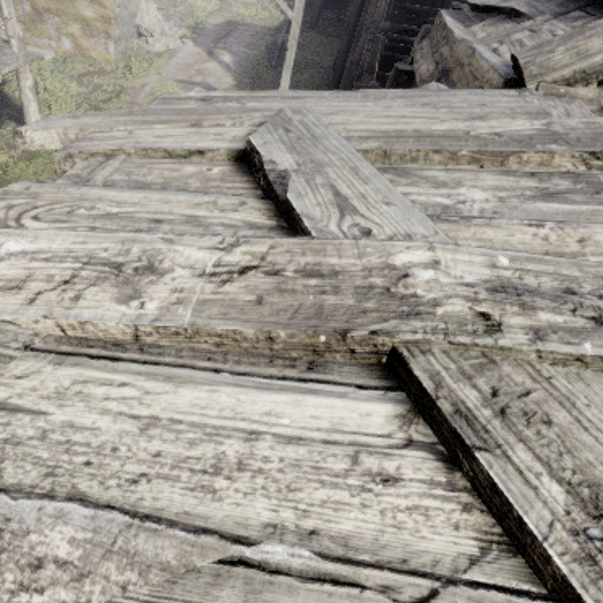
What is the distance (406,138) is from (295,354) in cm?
169

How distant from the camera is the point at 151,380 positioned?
136 cm

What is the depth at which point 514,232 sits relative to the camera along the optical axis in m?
2.09

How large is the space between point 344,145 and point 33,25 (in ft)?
79.6

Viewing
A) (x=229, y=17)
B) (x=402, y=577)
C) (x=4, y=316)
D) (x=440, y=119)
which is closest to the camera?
(x=402, y=577)

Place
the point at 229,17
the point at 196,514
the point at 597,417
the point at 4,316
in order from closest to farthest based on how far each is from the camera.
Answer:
the point at 196,514
the point at 597,417
the point at 4,316
the point at 229,17

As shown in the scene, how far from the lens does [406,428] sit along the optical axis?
1.28m

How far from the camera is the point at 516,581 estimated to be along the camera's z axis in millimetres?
1014

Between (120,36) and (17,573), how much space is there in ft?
84.5

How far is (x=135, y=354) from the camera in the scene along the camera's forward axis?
1438 mm

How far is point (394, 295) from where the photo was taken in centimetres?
151

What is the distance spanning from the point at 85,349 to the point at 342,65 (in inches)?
936

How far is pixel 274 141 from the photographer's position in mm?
2557

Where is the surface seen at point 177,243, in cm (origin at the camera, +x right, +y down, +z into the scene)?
(-43, -20, 172)

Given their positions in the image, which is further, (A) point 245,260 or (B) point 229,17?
(B) point 229,17

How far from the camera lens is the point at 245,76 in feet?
76.4

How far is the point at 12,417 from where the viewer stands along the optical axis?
4.03 ft

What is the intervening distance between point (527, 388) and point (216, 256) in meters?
0.94

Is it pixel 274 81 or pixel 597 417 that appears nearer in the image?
pixel 597 417

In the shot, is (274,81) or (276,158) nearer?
(276,158)

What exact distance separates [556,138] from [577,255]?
98 centimetres

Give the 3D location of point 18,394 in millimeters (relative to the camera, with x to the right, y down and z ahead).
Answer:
(-752, 246, 1289)

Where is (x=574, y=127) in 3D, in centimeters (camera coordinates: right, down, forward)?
(134, -88, 280)
